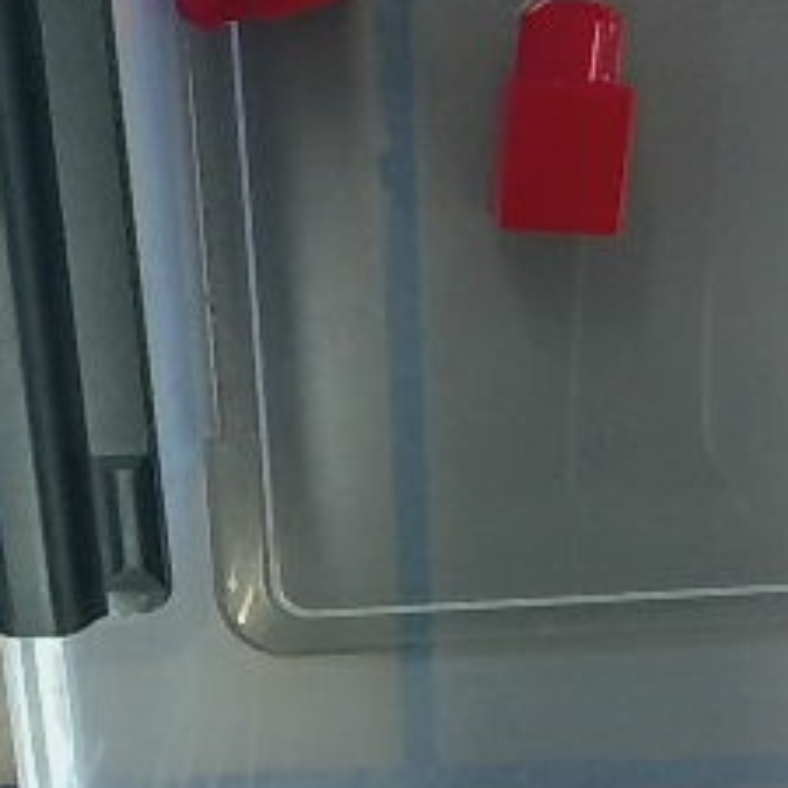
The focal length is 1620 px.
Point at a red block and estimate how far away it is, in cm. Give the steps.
Location: (565, 117)
Opposite edges: (555, 234), (580, 1)
Size in pixels = √((580 - 555)² + (234 - 1)²) = 234 px
Actual size ≈ 5.8 cm
Depth = focal length · actual size / size in pixels = 1620 · 5.8 / 234 = 40.2 cm
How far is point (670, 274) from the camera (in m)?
0.449
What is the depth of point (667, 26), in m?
0.432
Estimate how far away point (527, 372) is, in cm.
45.8
